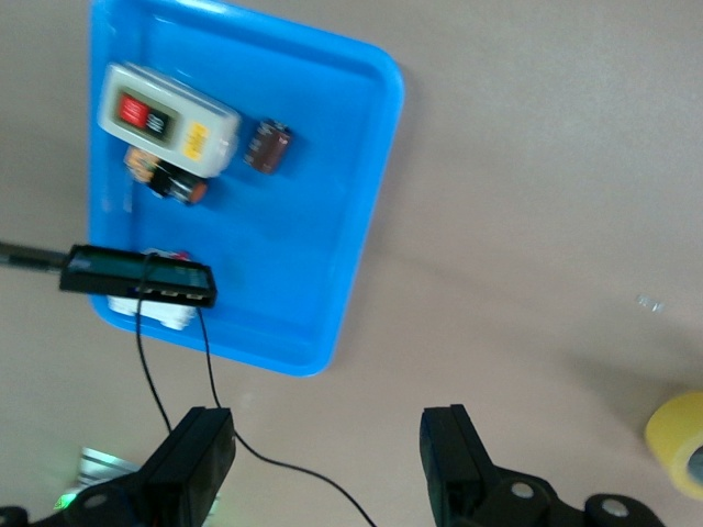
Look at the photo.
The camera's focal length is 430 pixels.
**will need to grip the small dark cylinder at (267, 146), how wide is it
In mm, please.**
29 mm.

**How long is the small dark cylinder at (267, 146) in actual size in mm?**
45 mm.

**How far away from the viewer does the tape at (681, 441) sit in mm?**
436 mm.

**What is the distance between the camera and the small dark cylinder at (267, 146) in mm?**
371 mm.

